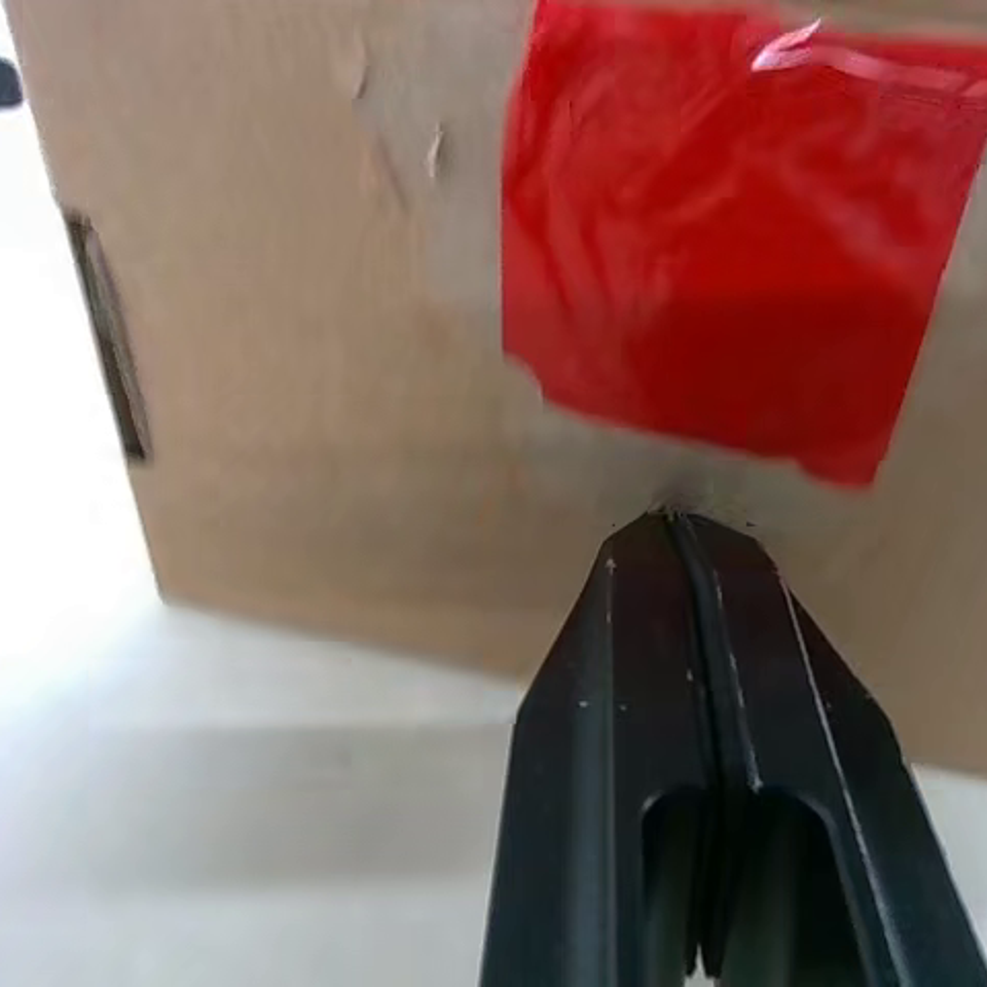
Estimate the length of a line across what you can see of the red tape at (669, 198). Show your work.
Real size ~ 4.2 cm
Edge pixels: (503, 154), (943, 271)
Size in pixels = sqrt((943 - 503)**2 + (271 - 154)**2) = 455 px
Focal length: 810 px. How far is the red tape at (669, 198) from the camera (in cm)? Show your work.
Depth = focal length * real size / size in pixels = 810 * 4.2 / 455 = 7.5 cm
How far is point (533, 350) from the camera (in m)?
0.086
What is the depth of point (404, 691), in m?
0.115
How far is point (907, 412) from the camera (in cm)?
8.1
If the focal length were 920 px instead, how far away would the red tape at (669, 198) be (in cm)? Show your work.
Depth = focal length * real size / size in pixels = 920 * 4.2 / 455 = 8.5 cm
